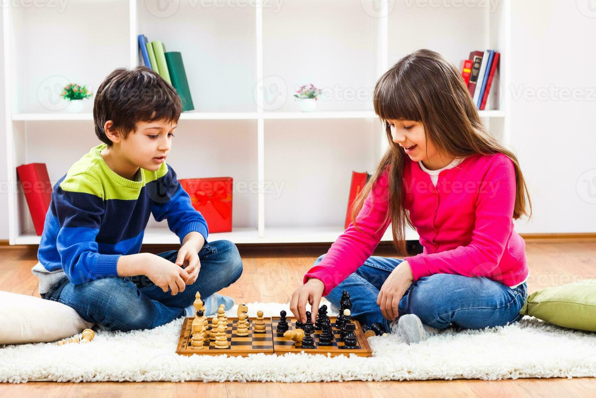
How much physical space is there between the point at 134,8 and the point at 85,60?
1.43ft

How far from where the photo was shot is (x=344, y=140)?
2.81m

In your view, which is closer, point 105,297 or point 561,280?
point 105,297

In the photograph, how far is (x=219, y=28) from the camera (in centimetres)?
271

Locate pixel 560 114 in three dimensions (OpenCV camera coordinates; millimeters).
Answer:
(1176, -378, 2795)

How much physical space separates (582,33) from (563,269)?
113 centimetres

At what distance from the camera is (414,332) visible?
1391 mm

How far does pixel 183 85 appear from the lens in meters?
2.55

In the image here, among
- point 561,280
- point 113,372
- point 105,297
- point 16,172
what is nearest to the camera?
point 113,372

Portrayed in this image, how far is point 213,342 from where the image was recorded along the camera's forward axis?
135 cm

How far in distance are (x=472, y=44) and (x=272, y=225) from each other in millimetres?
1202

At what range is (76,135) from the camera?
2.74 meters

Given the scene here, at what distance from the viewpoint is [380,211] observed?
159 cm

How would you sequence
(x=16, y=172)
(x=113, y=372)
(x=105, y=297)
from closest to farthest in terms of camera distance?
1. (x=113, y=372)
2. (x=105, y=297)
3. (x=16, y=172)

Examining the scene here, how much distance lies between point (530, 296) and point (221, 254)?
0.81 meters

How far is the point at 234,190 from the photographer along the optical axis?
110 inches

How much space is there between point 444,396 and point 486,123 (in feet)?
5.73

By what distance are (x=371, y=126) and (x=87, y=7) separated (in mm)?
1331

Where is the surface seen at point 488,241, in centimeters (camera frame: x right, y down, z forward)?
(44, 10, 143)

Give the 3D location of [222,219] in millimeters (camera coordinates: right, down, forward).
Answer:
(-315, 86, 2605)

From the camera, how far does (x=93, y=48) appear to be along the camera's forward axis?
2.69 meters

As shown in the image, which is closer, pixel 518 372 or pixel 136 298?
pixel 518 372
